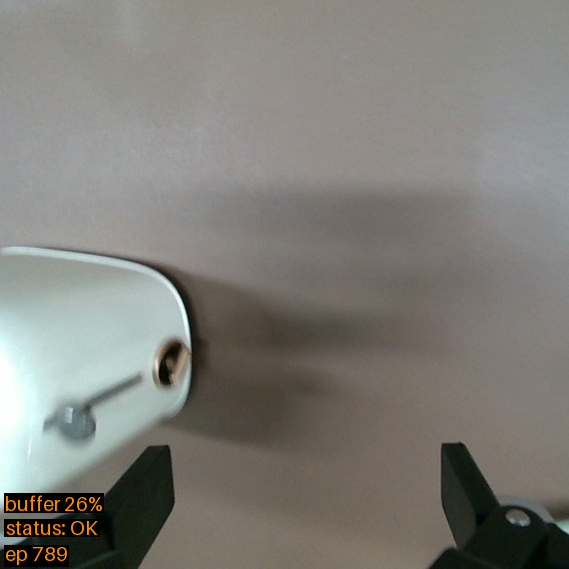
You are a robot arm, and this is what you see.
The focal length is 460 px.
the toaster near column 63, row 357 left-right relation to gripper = left
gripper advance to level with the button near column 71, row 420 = 0.111 metres
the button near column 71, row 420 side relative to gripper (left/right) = left
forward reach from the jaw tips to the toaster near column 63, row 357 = 0.119 metres
